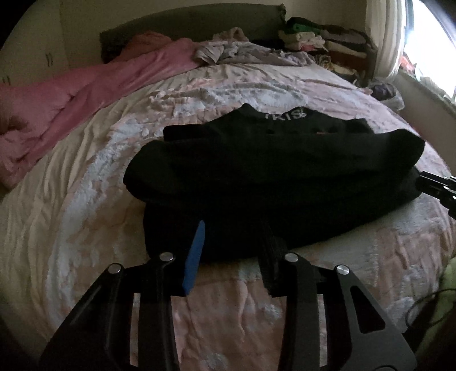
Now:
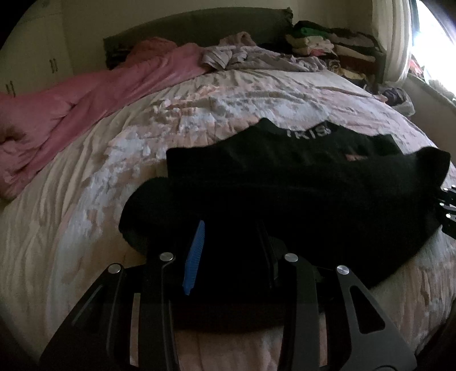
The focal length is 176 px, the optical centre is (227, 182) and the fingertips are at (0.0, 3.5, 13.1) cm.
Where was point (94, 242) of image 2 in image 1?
[99, 205]
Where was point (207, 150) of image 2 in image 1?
[197, 127]
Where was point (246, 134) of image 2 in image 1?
[230, 116]
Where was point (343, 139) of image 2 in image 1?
[317, 121]
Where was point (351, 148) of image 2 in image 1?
[323, 128]
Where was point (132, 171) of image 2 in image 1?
[133, 147]
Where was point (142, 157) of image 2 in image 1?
[142, 137]
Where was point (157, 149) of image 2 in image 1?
[155, 130]
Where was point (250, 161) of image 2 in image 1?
[231, 135]
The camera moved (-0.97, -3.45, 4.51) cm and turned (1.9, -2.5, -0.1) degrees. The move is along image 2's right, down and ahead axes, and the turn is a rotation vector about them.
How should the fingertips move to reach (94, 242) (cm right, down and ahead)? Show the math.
Match in image 1: (99, 205)
Lens distortion: too large to triangulate
Estimated depth ≈ 15.9 cm
Right of the camera ≈ -16.1 cm
Down from the camera ≈ 7.3 cm
Offset = (right, down, depth) - fingertips = (-16.1, 7.3, 15.9) - (0.0, 3.5, 13.1) = (-16.1, 3.8, 2.8) cm
Between the fingers? no
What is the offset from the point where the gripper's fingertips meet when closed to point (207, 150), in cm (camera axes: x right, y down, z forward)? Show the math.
Match in image 1: (197, 127)
Lens distortion: too large to triangulate
Estimated depth ≈ 20.4 cm
Right of the camera = (x - centre x) × depth / focal length = (207 - 227) × 20.4 / 176 = -2.3 cm
Down from the camera = (y - centre y) × depth / focal length = (150 - 182) × 20.4 / 176 = -3.7 cm
Offset = (right, down, depth) - fingertips = (-2.3, -3.7, 20.4) - (0.0, 3.5, 13.1) = (-2.3, -7.2, 7.3) cm
Between the fingers? no
